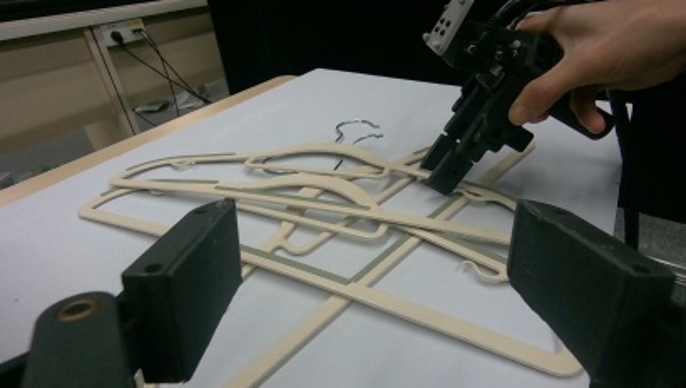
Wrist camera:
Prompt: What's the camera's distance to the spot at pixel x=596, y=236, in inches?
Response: About 3.0 inches

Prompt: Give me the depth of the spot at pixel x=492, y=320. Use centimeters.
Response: About 21.9 centimeters

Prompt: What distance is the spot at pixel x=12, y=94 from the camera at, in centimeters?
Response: About 126.4 centimeters

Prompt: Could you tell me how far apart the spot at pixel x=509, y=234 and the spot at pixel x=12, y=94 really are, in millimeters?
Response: About 1661 millimeters

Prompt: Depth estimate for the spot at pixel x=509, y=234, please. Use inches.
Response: About 10.9 inches

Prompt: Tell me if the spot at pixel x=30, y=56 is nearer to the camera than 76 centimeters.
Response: Nope

